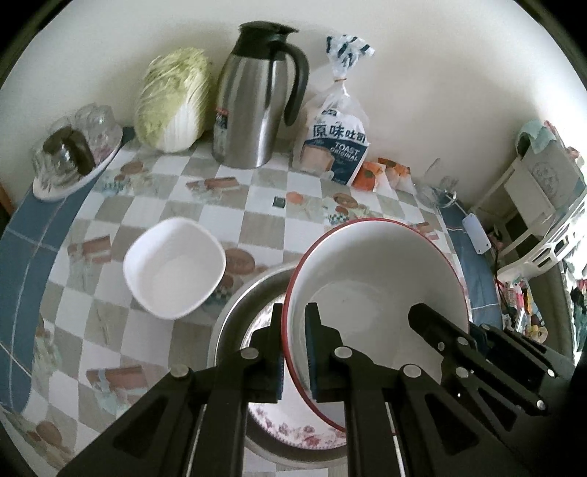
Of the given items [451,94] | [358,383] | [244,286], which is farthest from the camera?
[451,94]

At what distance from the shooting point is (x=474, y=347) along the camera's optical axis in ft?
0.26

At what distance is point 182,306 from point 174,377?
0.21 meters

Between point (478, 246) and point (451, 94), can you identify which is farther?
point (478, 246)

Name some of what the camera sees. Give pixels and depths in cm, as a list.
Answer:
- steel thermos jug (259,99): 29.6 cm
- metal basin (228,323): 19.9 cm
- cabbage (172,99): 25.8 cm
- floral plate (293,429): 17.3 cm
- white square bowl (174,265): 26.7 cm
- toast bag (335,142): 35.8 cm

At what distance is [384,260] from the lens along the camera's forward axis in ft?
0.48

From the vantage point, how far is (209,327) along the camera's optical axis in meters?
0.25

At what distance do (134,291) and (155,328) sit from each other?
6.6cm

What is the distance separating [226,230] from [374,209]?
29.0 centimetres

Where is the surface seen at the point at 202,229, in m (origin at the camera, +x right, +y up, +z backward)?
(-0.103, 0.026, -0.242)

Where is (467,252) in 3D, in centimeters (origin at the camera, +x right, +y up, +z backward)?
(45.9, -0.1, -45.9)

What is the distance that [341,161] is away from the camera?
0.39 metres

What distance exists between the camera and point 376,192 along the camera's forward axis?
18.08 inches

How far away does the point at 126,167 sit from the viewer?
0.33 m

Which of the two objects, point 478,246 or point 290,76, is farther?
point 478,246

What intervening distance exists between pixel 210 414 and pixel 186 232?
0.760 ft

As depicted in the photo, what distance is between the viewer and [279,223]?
34.9 centimetres

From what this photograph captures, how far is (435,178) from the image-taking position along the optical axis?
0.47 metres
